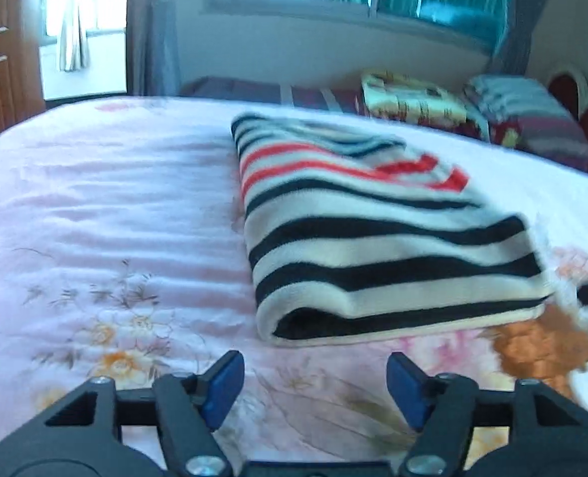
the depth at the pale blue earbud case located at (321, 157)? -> not in frame
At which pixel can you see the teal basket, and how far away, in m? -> can't see any teal basket
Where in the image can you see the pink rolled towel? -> no pink rolled towel in this image
